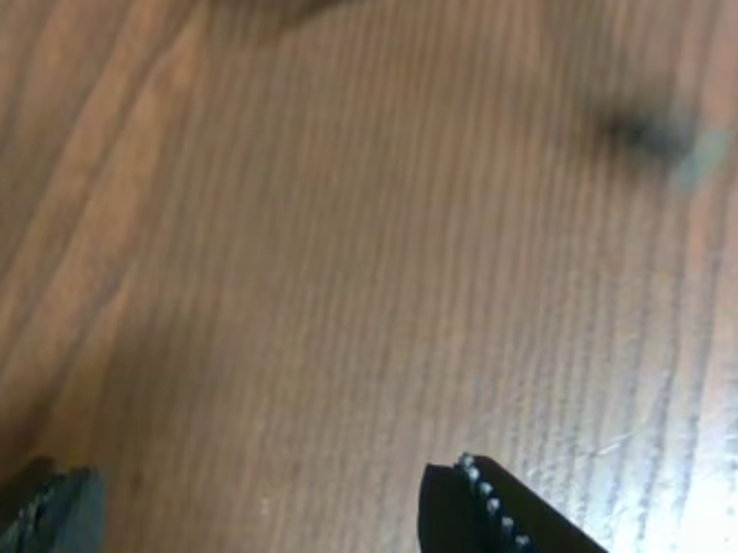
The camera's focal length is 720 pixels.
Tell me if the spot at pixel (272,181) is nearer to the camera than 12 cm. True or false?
false
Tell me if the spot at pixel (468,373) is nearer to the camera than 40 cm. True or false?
true
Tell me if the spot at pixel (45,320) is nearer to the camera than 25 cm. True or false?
true
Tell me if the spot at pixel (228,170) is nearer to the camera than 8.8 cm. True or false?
false
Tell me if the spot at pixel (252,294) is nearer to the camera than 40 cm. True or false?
true
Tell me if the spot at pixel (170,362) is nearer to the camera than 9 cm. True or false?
false
